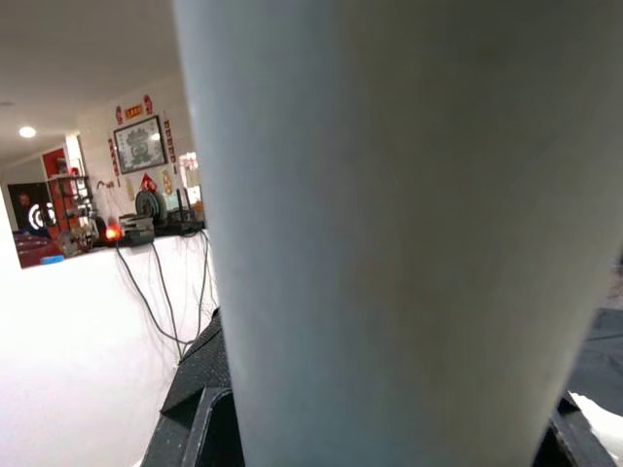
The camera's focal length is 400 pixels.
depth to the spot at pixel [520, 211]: 2 in
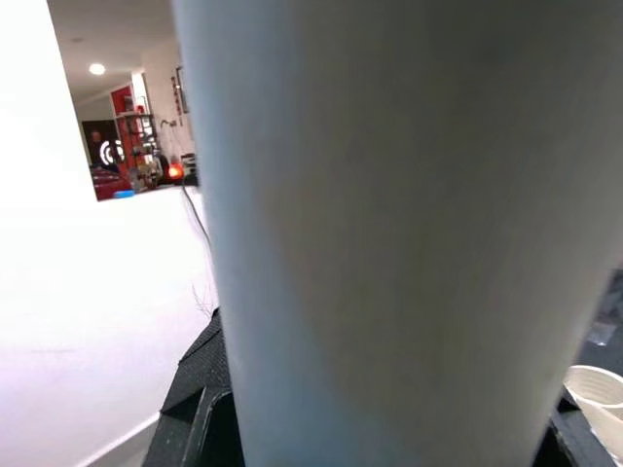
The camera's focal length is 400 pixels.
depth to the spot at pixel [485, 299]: 2 in
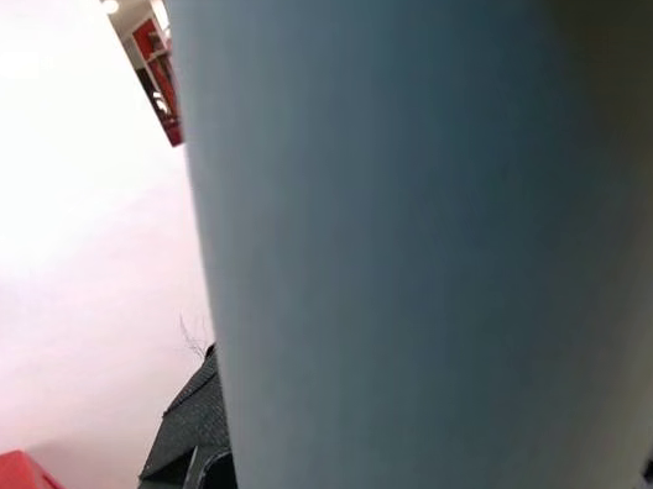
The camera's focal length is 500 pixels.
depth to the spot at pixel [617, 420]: 2 in
